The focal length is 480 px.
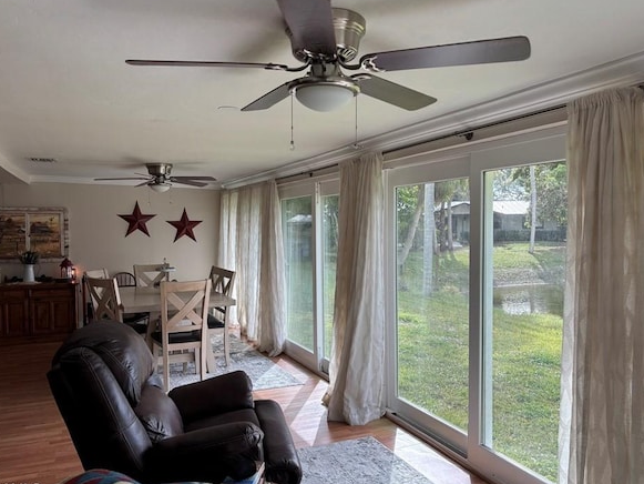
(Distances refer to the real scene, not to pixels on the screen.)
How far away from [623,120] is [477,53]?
1.02 meters

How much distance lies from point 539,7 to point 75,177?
6.71 metres

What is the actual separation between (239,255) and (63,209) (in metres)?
2.64

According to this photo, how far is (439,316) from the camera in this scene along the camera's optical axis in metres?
3.54

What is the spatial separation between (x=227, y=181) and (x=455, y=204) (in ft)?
16.0

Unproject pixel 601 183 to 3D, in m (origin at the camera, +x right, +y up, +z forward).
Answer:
(1.22, 0.25, 2.14)

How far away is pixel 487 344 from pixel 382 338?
998mm

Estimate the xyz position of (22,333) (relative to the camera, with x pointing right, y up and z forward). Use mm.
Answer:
(-3967, -1212, 6348)

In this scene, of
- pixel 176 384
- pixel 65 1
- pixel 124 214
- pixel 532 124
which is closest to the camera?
pixel 65 1

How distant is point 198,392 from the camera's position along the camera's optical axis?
2.80 metres

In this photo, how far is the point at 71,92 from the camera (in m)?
2.51

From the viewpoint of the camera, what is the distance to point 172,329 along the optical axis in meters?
4.49

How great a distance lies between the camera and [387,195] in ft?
13.0

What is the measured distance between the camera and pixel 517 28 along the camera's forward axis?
5.79 ft

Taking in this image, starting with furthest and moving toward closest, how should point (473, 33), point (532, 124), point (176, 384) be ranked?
point (176, 384) → point (532, 124) → point (473, 33)

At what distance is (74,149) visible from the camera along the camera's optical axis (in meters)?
4.36

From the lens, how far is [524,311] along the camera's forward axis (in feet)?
9.33

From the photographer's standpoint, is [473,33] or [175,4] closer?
[175,4]

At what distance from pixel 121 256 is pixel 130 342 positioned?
5.34 meters

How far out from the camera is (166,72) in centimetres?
222

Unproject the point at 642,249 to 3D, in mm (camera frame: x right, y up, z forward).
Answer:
(1312, -30, 2017)

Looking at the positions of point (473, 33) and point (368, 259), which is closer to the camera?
point (473, 33)

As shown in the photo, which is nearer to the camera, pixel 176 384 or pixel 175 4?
pixel 175 4
